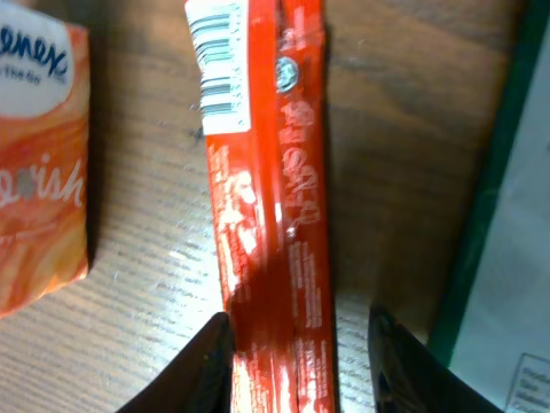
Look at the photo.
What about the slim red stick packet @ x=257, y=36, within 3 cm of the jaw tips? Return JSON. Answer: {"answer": false}
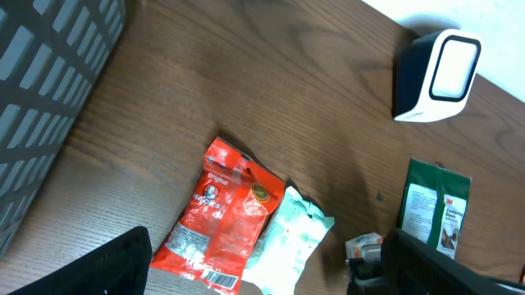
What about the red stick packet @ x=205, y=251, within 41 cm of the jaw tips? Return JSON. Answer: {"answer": true}
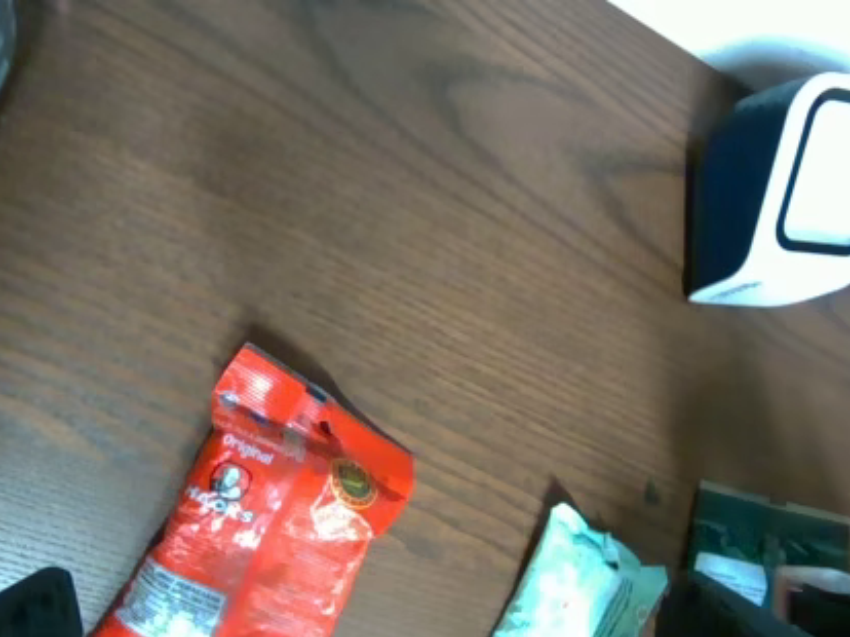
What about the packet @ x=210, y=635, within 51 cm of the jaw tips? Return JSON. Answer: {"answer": true}
